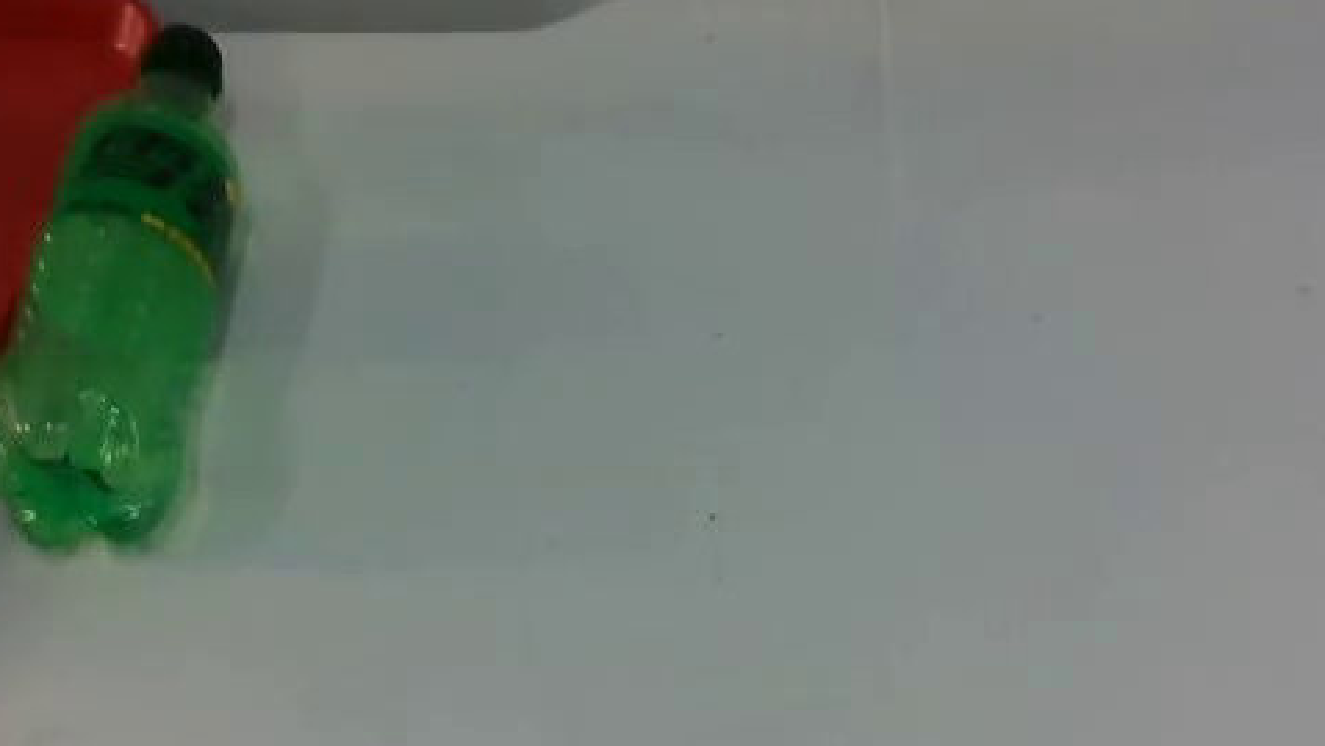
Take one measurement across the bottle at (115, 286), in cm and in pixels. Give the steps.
Physical size ≈ 6.0 cm
Edges: (32, 267), (218, 310)
Size in pixels = sqrt((218 - 32)^2 + (310 - 267)^2) = 191 px
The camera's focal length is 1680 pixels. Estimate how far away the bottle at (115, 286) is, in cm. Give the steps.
Depth = focal length * physical size / size in pixels = 1680 * 6.0 / 191 = 52.8 cm
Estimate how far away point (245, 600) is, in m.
0.519
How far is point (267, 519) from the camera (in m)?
0.541
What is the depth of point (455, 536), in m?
0.534
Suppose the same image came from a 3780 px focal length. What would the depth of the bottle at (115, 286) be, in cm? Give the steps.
Depth = focal length * physical size / size in pixels = 3780 * 6.0 / 191 = 118.7 cm
